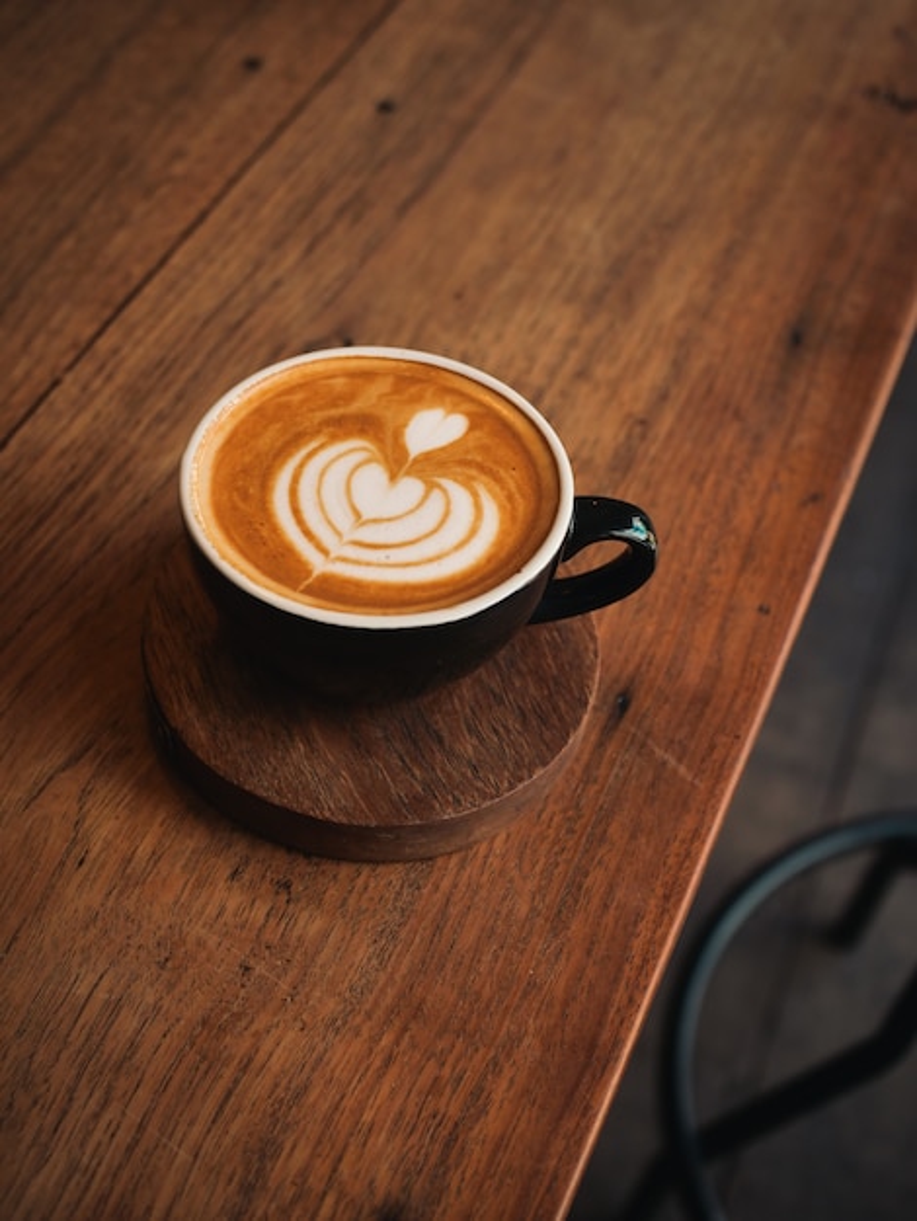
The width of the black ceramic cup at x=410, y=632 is 8.8 centimetres.
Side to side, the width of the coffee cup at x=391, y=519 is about 9.2 centimetres.
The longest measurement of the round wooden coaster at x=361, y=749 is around 11.3 centimetres.
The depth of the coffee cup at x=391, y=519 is 49.6 centimetres.
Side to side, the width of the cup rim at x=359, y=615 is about 9.9 centimetres.
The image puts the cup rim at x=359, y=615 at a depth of 47.0 centimetres.
